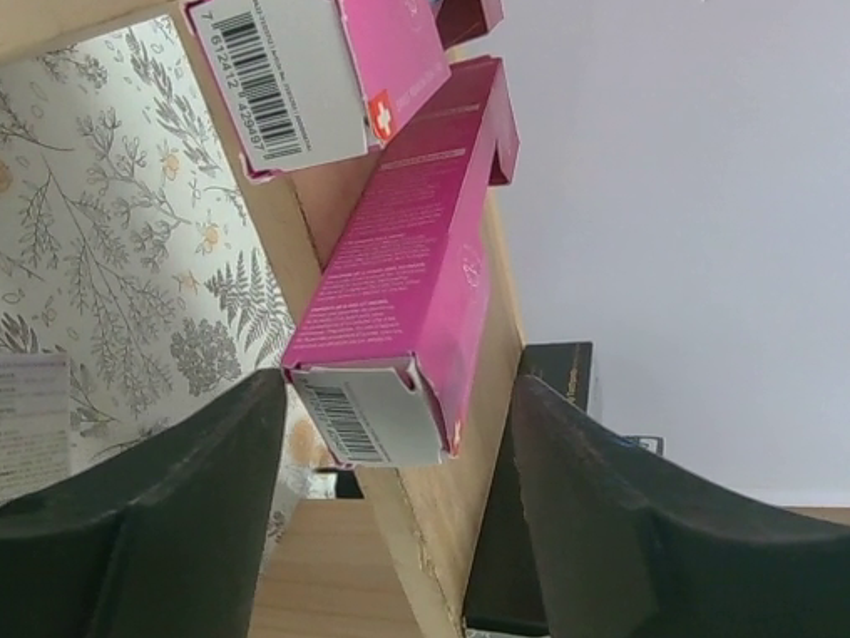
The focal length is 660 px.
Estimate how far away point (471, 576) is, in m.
0.258
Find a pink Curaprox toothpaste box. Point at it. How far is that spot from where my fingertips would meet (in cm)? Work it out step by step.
Where the fingertips would meet: pixel (395, 388), depth ≈ 14.9 cm
Pink Curaprox toothpaste box: pixel (378, 360), depth ≈ 13.3 cm
Ahead = object depth - fingertip depth = 13.3 - 14.9 = -1.6 cm
Right of the fingertips ≈ -0.3 cm
Down from the fingertips ≈ -0.8 cm
Distance = √(ahead² + right² + down²) = √((-1.6)² + (-0.3)² + (-0.8)²) = 1.8 cm
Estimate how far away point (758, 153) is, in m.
0.498
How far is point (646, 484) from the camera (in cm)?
8.4
